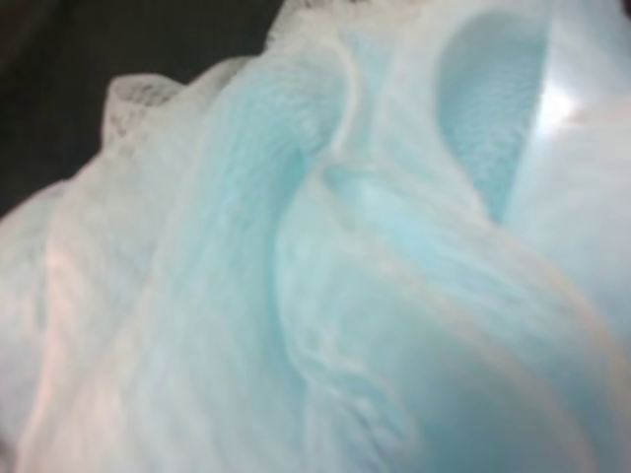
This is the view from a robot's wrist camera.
What's the distance from my viewpoint to the spot at (228,17) (cm)?
Answer:
13.6
What's the distance from my viewpoint to the spot at (119,22) (cm)?
Answer:
13.4
What's the distance from my viewpoint to the spot at (54,121) (cm)?
Answer:
13.5
What's the distance from my viewpoint to the spot at (189,29) (cm)?
Answer:
13.5
What's the distance from my viewpoint to the spot at (26,39) (cm)?
Answer:
13.2
What's the distance from my viewpoint to the spot at (46,69) (cm)?
Answer:
13.3
What is the distance between the camera and the spot at (68,105) (cm)?
Answer:
13.4
Between the spot at (228,17) and the spot at (68,105), how far is it (cm)?
Answer:
4.1
